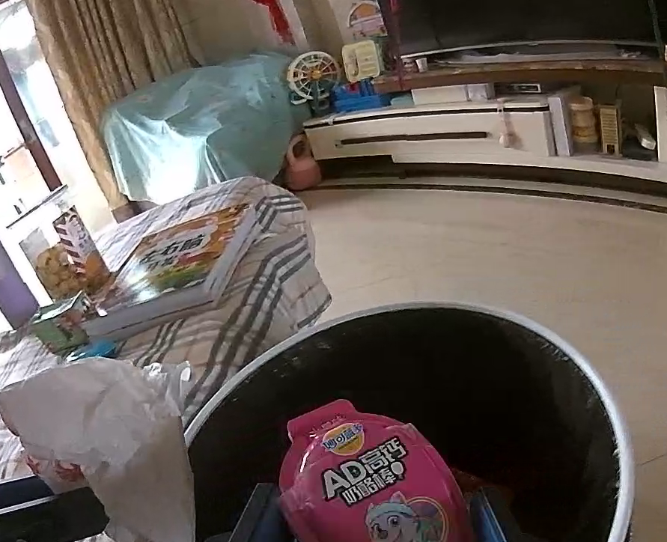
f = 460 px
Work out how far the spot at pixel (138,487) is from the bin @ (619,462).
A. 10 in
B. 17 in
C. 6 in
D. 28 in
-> C
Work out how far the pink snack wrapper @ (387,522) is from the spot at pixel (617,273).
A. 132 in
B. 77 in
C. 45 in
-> C
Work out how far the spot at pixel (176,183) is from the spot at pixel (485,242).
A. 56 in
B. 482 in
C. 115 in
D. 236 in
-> A
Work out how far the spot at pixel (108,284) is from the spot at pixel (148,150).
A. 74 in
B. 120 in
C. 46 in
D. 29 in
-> A
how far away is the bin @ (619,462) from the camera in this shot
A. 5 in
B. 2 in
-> A
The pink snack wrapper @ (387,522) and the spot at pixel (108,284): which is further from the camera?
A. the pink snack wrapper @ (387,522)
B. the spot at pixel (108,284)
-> B
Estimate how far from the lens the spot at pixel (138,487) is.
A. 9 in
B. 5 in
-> B
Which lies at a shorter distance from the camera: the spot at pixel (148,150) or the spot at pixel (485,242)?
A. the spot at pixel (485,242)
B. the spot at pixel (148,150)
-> A
